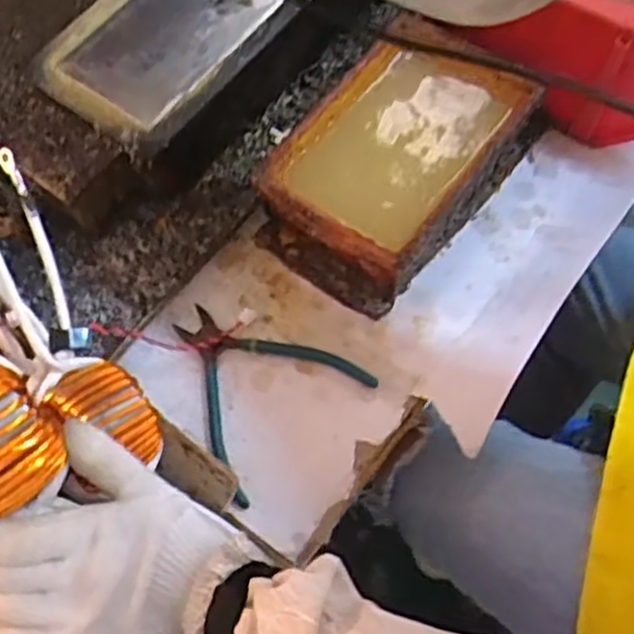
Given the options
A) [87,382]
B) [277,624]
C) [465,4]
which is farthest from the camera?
[87,382]

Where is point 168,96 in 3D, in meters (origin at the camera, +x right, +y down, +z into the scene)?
(-0.115, -0.171, 0.562)

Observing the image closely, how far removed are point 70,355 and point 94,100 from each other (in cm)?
20.2

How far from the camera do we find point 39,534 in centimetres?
40.1

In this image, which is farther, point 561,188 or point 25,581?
point 561,188

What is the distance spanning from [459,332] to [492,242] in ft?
0.28

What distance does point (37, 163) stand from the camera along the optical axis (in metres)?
0.55

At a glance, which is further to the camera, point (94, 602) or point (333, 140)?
point (333, 140)

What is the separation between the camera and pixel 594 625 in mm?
507

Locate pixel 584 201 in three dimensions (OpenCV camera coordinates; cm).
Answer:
(21.5, -9.4, 60.0)

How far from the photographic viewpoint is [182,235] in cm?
59.3

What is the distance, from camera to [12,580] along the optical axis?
40.4 cm

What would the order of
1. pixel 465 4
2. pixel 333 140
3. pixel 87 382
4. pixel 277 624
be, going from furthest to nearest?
pixel 333 140 > pixel 87 382 > pixel 277 624 > pixel 465 4

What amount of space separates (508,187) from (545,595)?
0.31m

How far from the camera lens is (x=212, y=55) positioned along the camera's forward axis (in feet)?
1.87

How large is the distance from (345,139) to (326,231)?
10.1 centimetres

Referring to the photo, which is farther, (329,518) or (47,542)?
(329,518)

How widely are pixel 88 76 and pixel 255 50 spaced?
13.2 cm

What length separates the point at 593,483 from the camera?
21.83 inches

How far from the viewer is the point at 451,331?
0.56 meters

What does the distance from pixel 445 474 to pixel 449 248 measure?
17.4 centimetres

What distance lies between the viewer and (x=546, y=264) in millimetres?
576

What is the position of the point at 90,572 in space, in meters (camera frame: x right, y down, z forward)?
(-0.126, 0.142, 0.412)
